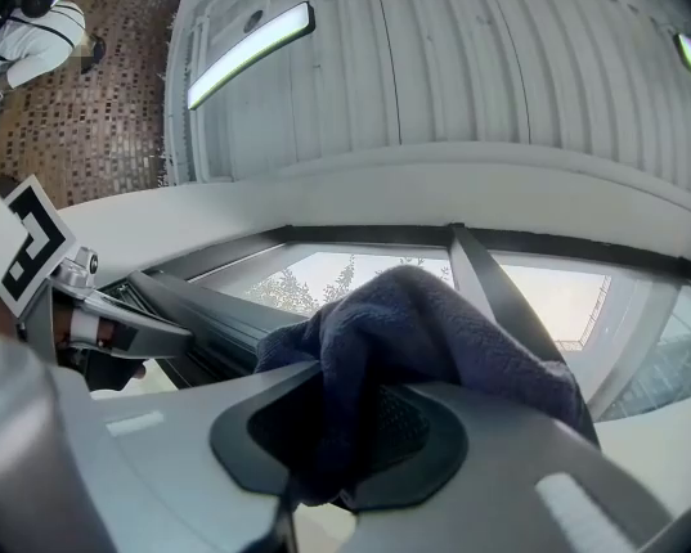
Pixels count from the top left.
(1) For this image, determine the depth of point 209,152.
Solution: Around 139.2 centimeters.
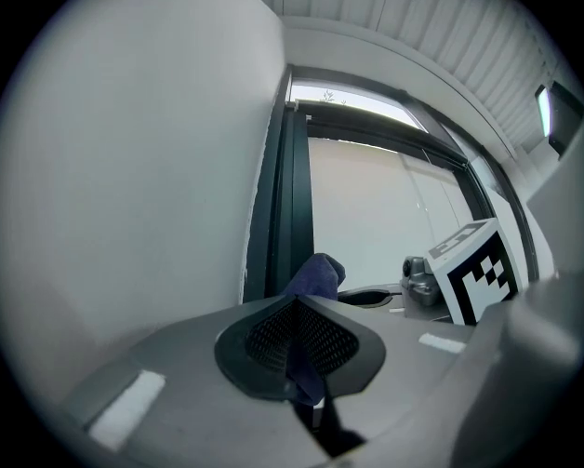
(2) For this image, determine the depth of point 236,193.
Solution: Around 16.6 centimeters.
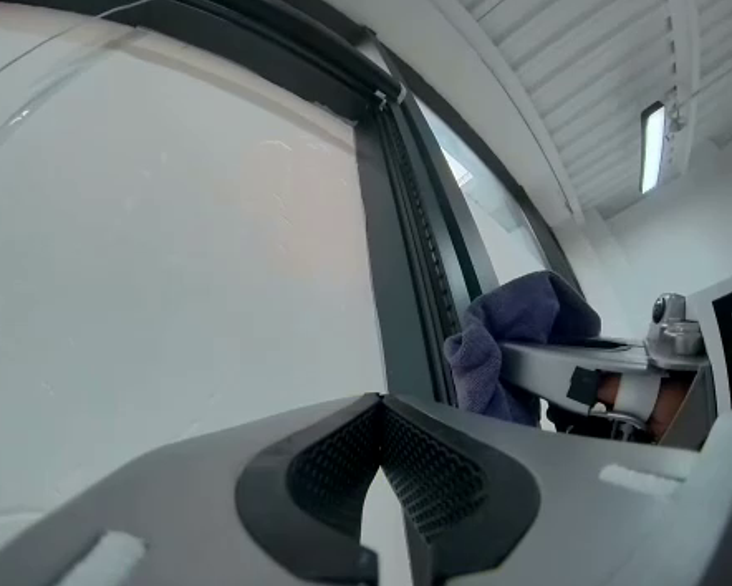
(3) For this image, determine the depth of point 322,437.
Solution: Around 7.2 centimeters.
